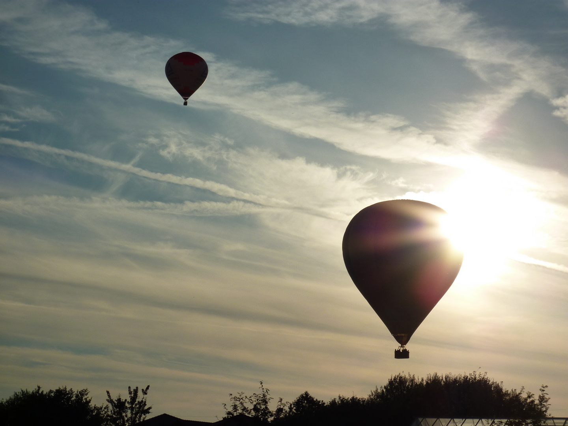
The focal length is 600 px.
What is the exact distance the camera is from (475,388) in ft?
261

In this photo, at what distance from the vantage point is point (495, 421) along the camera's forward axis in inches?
1657

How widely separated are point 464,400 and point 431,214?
1932 inches

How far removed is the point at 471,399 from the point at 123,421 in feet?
144

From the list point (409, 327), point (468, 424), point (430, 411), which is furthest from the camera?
point (430, 411)

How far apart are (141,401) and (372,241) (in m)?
41.4

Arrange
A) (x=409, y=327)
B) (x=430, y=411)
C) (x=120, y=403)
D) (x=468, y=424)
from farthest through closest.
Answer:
(x=430, y=411), (x=120, y=403), (x=468, y=424), (x=409, y=327)

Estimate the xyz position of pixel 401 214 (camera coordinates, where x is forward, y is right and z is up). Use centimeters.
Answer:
(3659, 723, -8)

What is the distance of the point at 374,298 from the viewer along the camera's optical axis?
3606 centimetres

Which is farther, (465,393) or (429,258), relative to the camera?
(465,393)

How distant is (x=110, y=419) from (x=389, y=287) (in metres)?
43.5

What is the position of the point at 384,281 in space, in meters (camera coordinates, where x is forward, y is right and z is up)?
(35.72, 6.02, -4.08)

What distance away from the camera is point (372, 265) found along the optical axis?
1411 inches

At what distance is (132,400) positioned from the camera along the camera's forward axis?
65812 millimetres

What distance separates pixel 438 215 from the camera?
3788 centimetres

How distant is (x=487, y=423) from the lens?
43.8 m

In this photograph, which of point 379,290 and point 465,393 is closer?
point 379,290

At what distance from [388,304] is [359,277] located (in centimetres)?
246

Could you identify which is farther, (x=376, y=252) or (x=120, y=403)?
(x=120, y=403)

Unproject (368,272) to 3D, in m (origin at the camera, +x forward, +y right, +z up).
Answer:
(36.06, 5.12, -3.59)

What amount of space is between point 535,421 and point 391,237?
1401 centimetres

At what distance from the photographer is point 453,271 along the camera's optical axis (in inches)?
1479

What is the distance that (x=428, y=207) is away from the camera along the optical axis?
1484 inches
